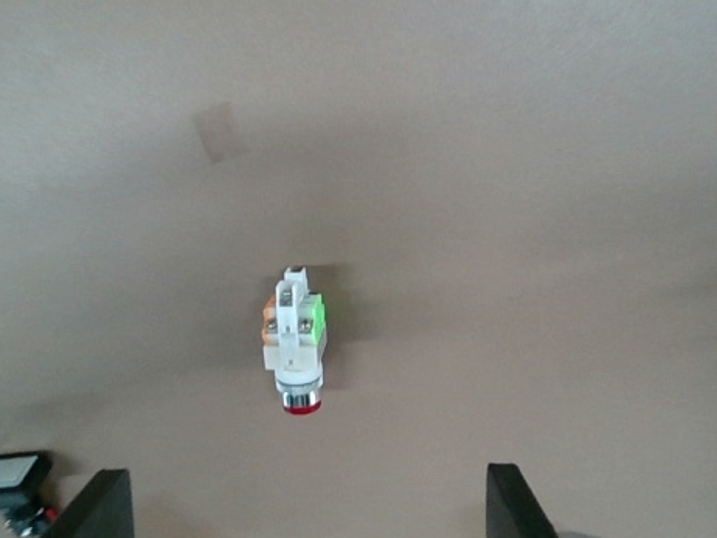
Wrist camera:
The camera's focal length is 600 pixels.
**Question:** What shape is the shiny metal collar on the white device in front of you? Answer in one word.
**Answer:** Cylindrical

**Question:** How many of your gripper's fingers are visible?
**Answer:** Two

**Question:** Say the depth of the red button at x=297, y=348. Use centimetres. Format: JSON
**Answer:** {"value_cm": 33.2}

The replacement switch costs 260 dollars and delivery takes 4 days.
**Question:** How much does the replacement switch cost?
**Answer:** 260 dollars

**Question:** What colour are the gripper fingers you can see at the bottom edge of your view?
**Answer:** Black

